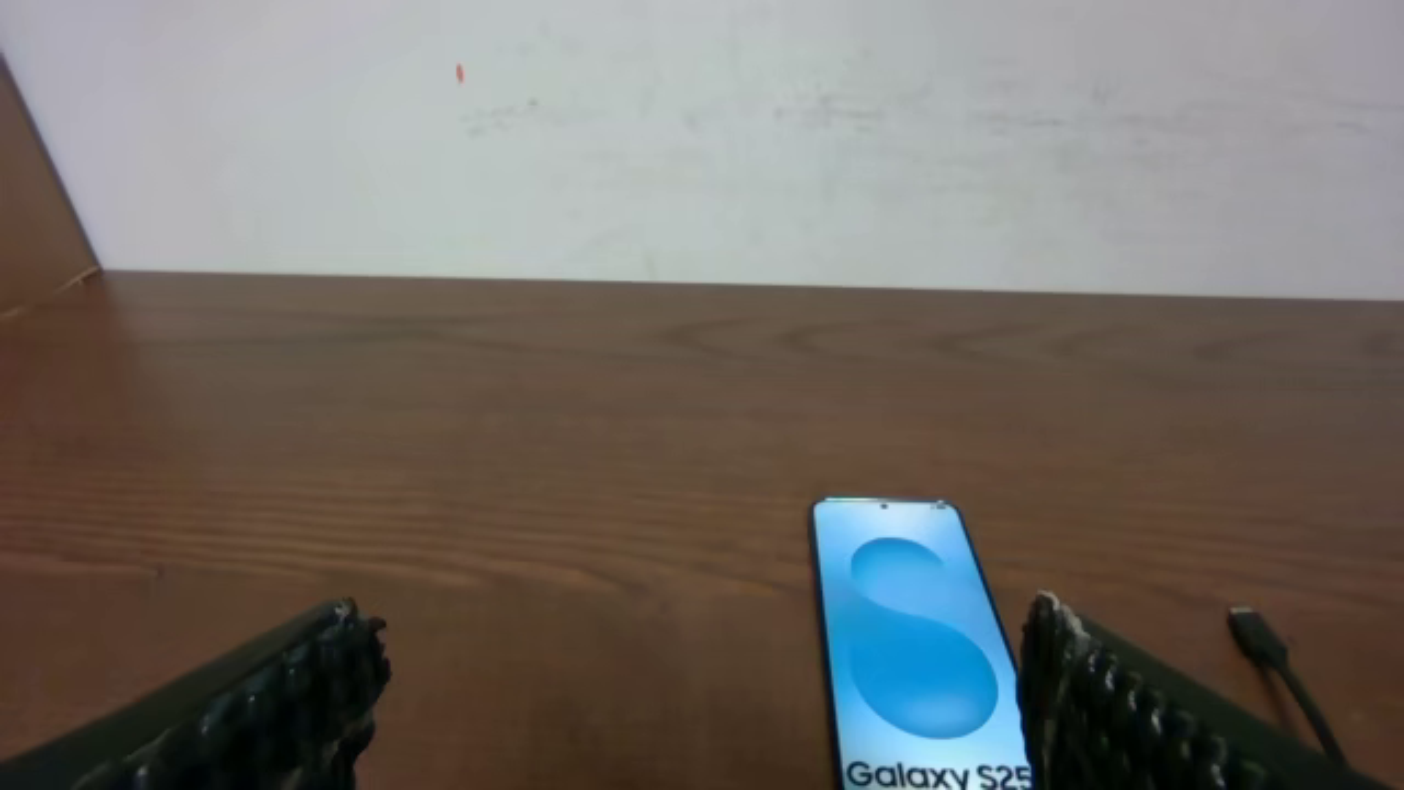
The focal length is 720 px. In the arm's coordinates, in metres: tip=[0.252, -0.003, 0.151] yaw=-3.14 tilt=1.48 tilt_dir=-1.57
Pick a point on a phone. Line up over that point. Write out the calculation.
Phone: at (918, 659)
Spot straight below the gripper: below the image
Gap right in the image ≈ 0.084 m
Gap up in the image ≈ 0.122 m
Image right, in the arm's axes = (cos(yaw), sin(yaw)) = (cos(-3.14), sin(-3.14)) = (-1.000, -0.002)
Image up, in the arm's axes = (-sin(yaw), cos(yaw)) = (0.002, -1.000)
Move = gap right × image right + gap up × image up = 0.084 × (-1.000, -0.002) + 0.122 × (0.002, -1.000) = (-0.084, -0.122) m
Target = tip + move = (0.252, -0.003) + (-0.084, -0.122) = (0.168, -0.125) m
Length of the move = √((-0.084)² + (-0.122)²) = 0.148 m
Already lined up (within 0.02 m)? 0.148 ≥ 0.02, so no
